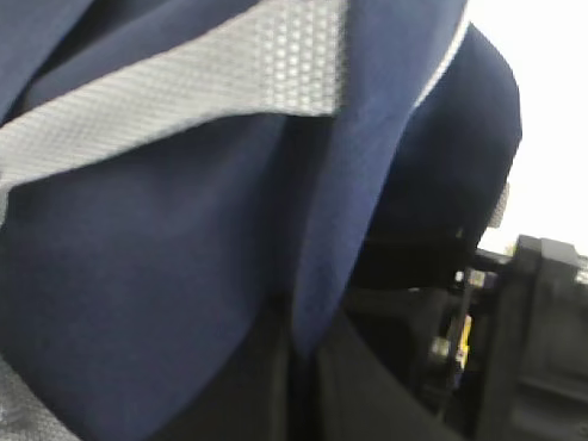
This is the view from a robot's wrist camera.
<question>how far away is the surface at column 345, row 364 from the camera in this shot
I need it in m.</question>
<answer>0.090 metres</answer>
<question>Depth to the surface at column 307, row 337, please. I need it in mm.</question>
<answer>101 millimetres</answer>
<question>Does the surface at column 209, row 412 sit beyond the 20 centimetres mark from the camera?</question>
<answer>Nope</answer>
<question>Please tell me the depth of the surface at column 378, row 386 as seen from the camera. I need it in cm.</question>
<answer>8.4 centimetres</answer>
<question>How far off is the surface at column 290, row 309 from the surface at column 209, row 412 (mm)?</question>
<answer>38 millimetres</answer>
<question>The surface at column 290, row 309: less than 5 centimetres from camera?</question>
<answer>Nope</answer>
